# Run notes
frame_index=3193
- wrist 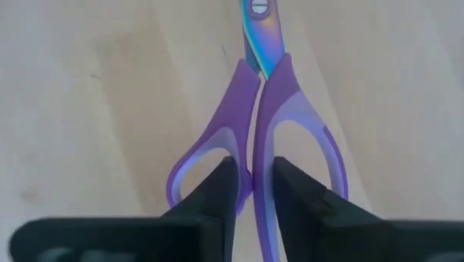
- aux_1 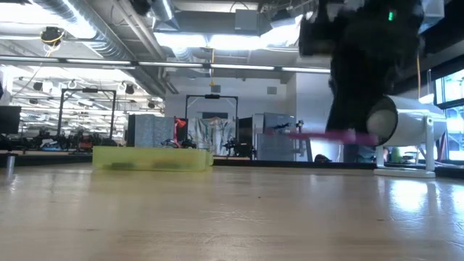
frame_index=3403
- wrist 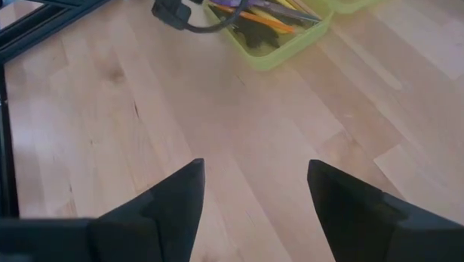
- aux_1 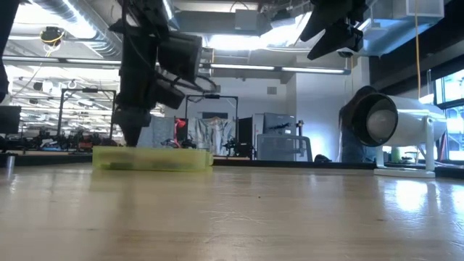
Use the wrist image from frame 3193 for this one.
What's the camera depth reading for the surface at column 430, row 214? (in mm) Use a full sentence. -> Along the camera's viewing axis, the surface at column 430, row 214 is 161 millimeters out.
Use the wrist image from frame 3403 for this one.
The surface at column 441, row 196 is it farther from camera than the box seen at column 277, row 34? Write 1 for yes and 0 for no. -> 0
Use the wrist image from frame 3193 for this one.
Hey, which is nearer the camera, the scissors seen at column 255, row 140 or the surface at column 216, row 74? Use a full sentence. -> Checking the scissors seen at column 255, row 140 against the surface at column 216, row 74, the one with less depth is the scissors seen at column 255, row 140.
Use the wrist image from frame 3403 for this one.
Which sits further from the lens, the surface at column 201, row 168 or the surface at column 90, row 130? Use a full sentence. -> Comparing the surface at column 201, row 168 and the surface at column 90, row 130, the more distant object is the surface at column 90, row 130.
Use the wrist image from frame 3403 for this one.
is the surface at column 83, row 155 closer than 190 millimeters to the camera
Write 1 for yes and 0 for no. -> 0
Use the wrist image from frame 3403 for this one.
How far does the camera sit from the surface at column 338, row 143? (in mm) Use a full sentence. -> Seen from the camera, the surface at column 338, row 143 lies at a depth of 305 millimeters.
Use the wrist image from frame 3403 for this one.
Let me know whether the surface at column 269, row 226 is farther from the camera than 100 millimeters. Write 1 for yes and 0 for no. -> 1
